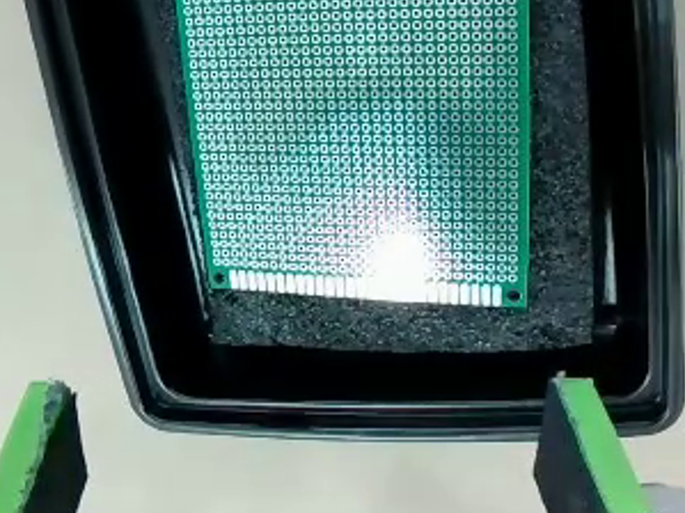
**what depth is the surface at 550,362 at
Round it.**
Roughly 20 centimeters

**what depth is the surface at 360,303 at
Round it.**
Roughly 20 centimeters

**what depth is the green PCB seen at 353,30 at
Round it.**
Roughly 17 centimeters

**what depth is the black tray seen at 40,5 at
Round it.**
Roughly 17 centimeters

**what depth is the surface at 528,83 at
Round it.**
Roughly 17 centimeters

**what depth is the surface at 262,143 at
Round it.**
Roughly 19 centimeters

